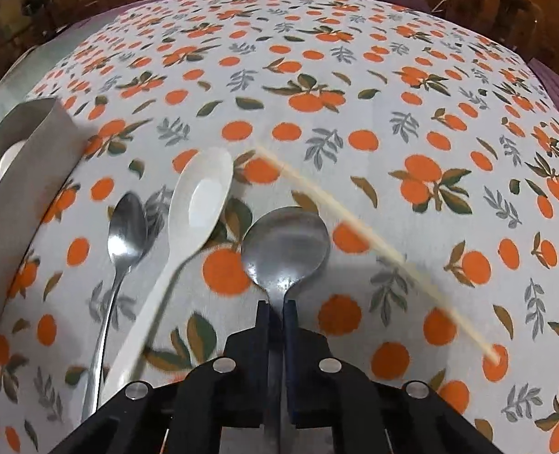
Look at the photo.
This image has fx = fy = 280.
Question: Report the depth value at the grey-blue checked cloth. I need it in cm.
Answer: Not in frame

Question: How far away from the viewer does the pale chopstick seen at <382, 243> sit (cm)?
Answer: 14.3 cm

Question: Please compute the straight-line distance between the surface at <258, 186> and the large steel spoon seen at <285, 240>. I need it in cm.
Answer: 4.3 cm

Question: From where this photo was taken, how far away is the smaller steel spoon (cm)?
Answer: 13.9 cm

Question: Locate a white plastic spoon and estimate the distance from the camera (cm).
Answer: <200, 204>, 14.9 cm

